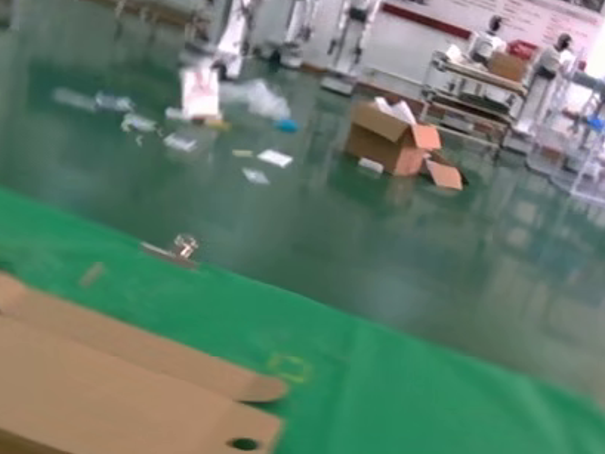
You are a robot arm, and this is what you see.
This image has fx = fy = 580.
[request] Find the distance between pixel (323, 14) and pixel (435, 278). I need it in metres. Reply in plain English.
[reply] Around 4.42 metres, point to point.
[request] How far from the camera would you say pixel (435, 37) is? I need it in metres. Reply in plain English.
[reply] It's about 6.29 metres away.
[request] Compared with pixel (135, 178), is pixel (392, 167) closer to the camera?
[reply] No.
